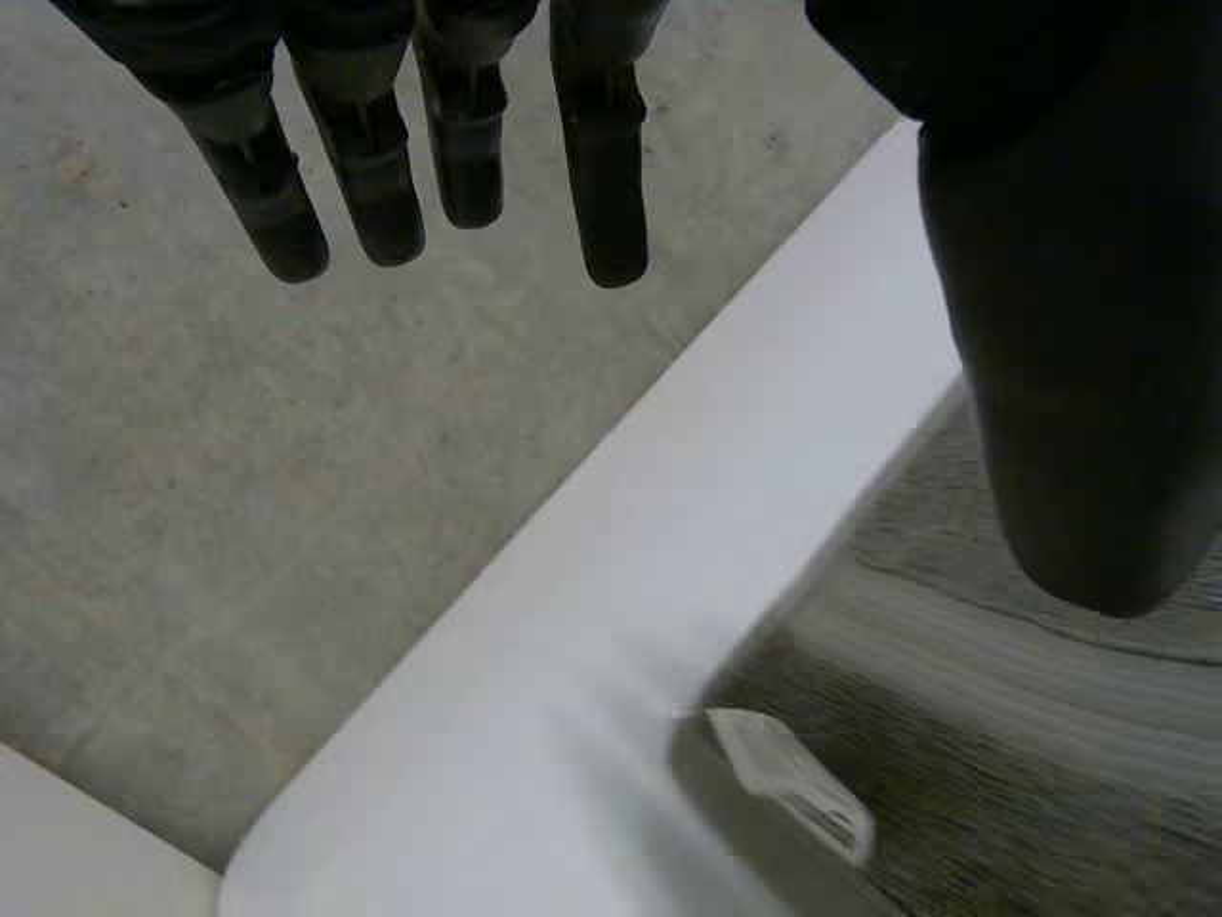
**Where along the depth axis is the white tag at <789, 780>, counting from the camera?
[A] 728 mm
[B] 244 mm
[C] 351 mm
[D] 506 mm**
B

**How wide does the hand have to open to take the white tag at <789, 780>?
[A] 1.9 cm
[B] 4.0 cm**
A

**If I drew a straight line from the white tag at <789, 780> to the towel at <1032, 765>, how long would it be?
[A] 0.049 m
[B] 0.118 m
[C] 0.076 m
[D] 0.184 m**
C

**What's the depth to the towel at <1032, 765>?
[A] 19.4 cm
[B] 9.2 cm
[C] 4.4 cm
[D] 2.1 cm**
A

